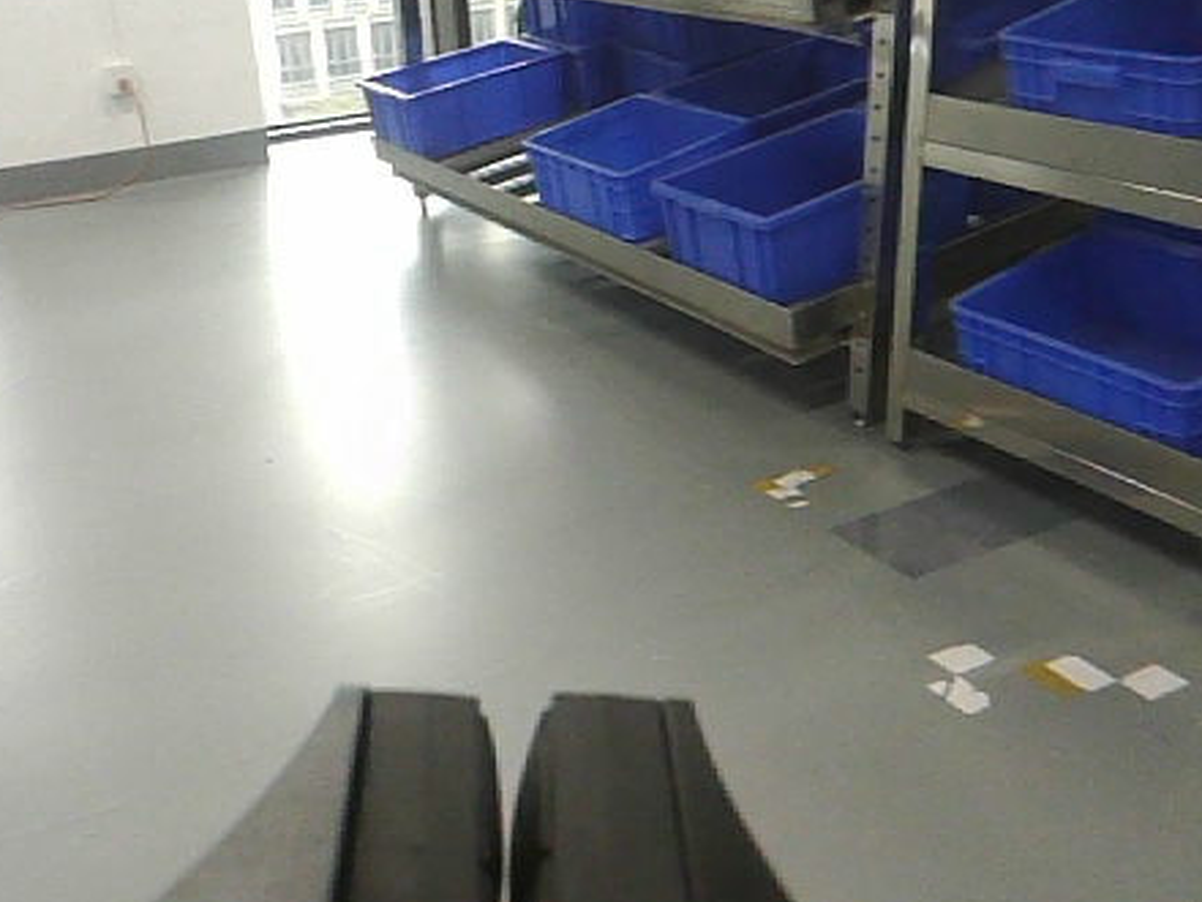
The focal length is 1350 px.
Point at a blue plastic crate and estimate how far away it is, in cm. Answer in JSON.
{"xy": [453, 102], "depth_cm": 317.6}
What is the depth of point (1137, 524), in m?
1.92
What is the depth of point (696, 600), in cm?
182.0
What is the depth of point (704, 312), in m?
2.38
